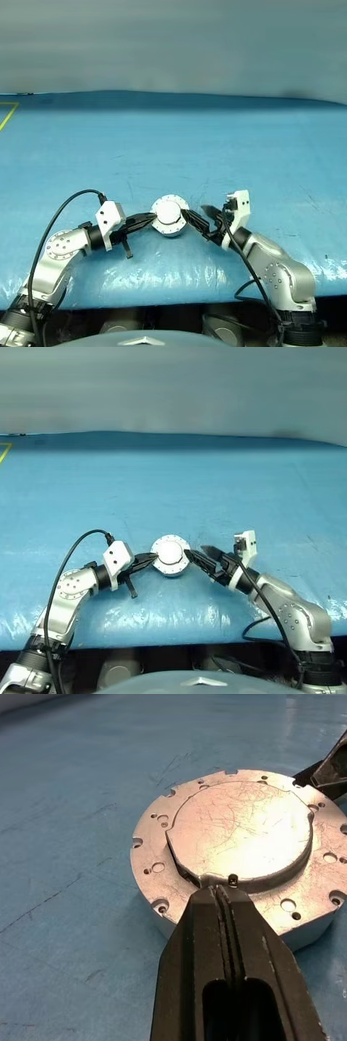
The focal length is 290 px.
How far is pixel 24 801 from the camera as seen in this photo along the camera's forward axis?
0.255 metres

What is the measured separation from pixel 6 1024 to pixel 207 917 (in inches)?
3.79

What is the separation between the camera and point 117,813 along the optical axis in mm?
225

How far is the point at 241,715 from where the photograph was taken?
0.382m

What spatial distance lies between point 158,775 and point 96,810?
0.072 m

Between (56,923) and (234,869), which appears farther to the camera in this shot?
(56,923)

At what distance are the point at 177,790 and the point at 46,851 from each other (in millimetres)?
103

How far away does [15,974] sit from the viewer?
131 millimetres

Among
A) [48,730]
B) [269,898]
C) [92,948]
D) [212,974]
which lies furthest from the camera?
[48,730]

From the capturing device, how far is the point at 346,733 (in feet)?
0.449

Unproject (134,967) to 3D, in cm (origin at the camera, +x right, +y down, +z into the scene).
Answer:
(-1.7, 4.3, 12.7)

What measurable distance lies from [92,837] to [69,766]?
13.6 centimetres

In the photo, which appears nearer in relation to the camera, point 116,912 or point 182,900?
point 182,900

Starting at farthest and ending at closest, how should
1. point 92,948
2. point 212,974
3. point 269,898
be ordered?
1. point 92,948
2. point 269,898
3. point 212,974

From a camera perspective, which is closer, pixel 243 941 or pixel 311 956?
pixel 243 941

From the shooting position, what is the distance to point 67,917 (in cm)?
15.2

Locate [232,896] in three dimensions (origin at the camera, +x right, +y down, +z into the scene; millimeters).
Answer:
(18, 9, 89)

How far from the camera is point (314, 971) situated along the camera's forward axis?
11.5cm

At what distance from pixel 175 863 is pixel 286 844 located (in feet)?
0.148

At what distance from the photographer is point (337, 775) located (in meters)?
0.142

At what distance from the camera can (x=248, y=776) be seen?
14.8 centimetres

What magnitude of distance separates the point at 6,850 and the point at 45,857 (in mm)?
33

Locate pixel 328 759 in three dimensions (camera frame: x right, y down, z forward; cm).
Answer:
(7.9, -5.5, 14.3)
